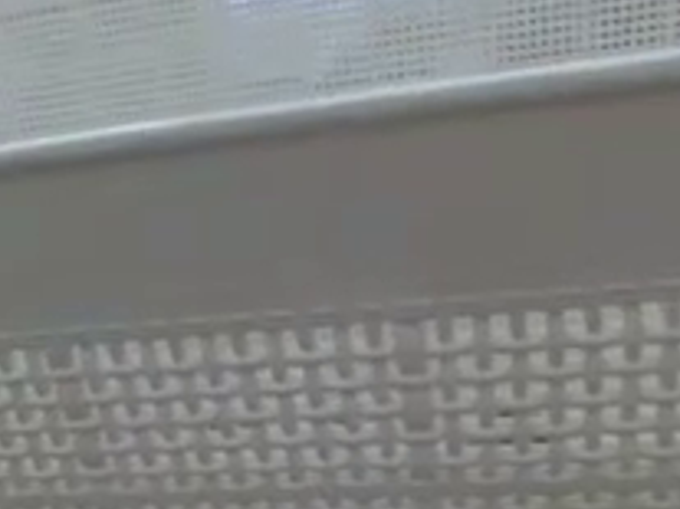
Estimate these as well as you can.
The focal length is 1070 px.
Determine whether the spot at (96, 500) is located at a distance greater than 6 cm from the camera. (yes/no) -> Yes.
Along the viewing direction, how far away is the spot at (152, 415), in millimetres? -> Approximately 134 mm.
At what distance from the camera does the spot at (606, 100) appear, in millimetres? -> Approximately 108 mm.
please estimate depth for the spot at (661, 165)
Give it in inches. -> Approximately 4.4 in.
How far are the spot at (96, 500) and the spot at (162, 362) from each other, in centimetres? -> Approximately 2.7 cm.
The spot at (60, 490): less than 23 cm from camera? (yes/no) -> Yes.
